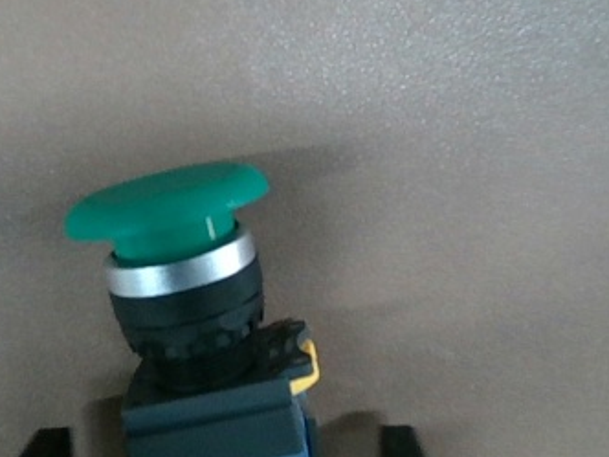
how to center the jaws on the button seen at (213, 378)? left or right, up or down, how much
left by 0 mm and up by 31 mm
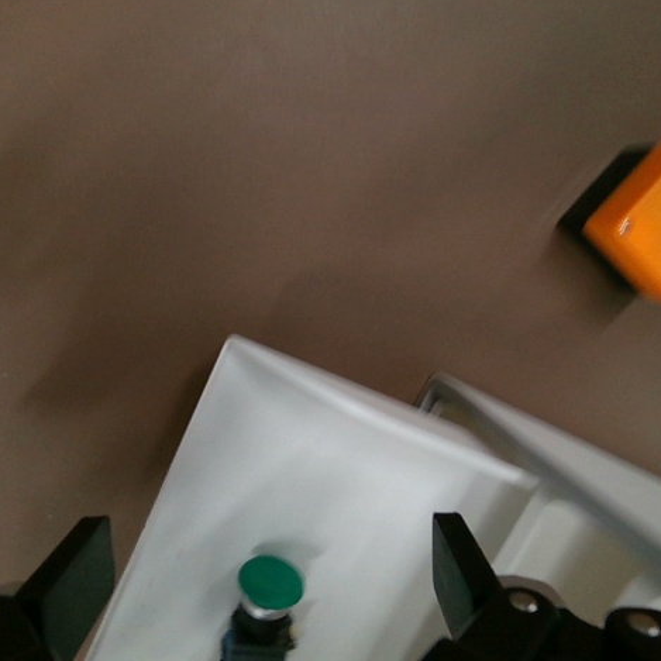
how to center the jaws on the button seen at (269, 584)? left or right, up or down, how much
left by 9 mm and down by 102 mm
